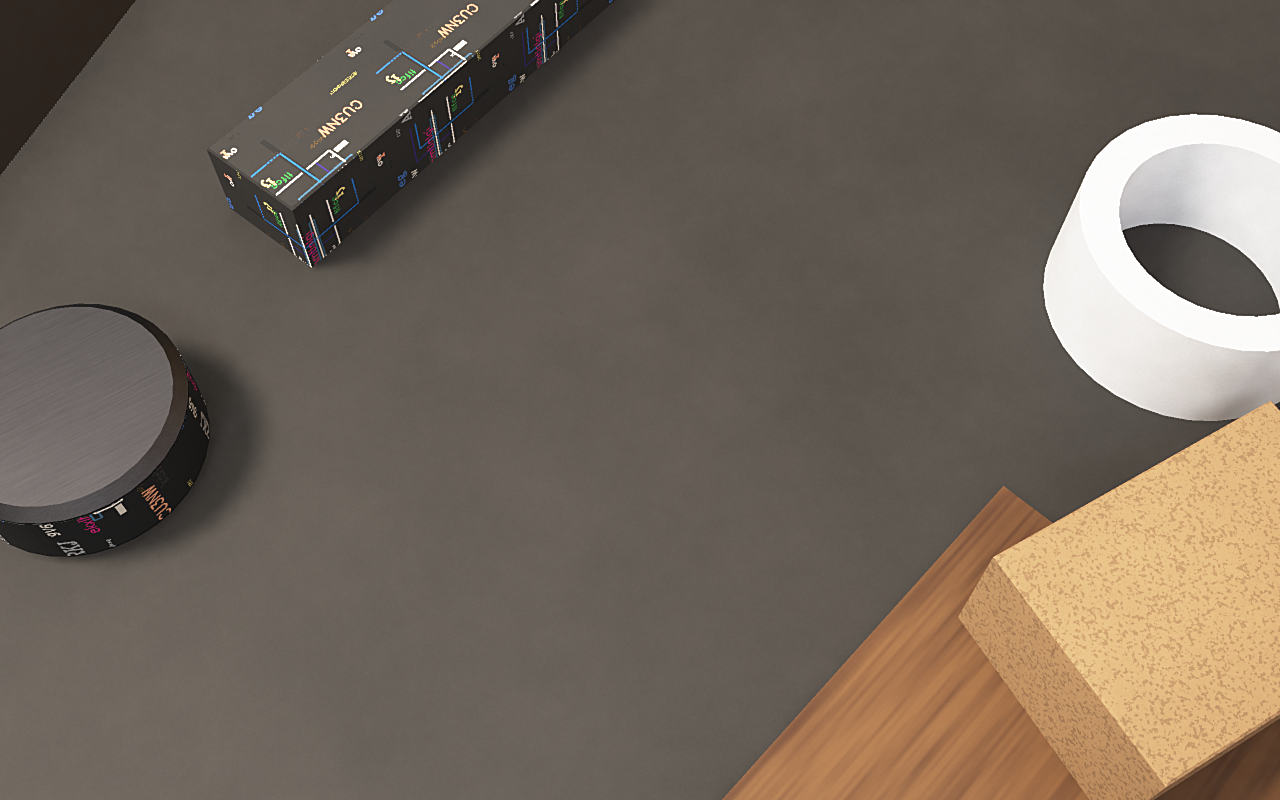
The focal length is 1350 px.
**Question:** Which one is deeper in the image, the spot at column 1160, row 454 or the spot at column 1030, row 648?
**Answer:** spot at column 1160, row 454

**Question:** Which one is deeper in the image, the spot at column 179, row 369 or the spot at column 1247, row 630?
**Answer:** spot at column 179, row 369

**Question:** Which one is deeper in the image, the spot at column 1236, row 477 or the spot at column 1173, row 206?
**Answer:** spot at column 1173, row 206

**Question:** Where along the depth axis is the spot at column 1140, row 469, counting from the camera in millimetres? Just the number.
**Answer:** 482

